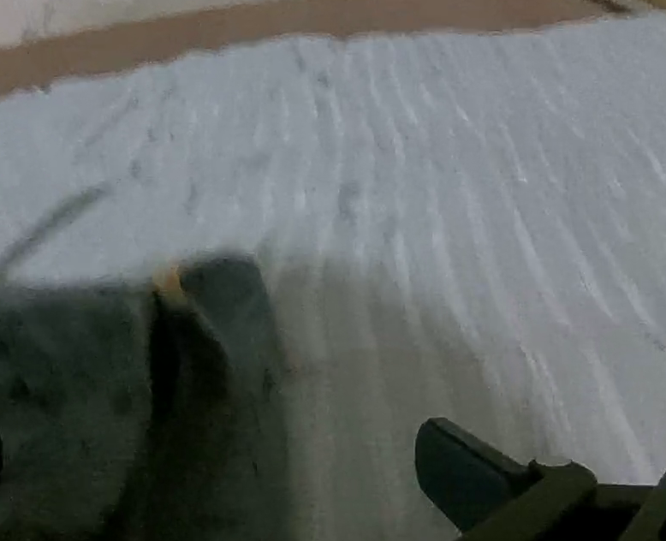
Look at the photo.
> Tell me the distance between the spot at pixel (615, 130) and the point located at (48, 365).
Roughly 37.1 cm.
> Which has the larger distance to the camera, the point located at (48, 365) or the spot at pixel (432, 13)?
The spot at pixel (432, 13).
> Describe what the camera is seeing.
A pale, grey-blue sheet with many ridges or wrinkles covers most of the view, with a brown strip along its far edge. A dark item that looks like folded fabric, with a small orange-yellow spot at its top, lies at the lower left. A black gripper part reaches in at the lower right, and the image is dim and somewhat blurry.
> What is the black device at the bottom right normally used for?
It is a gripper, used for grasping and moving objects.
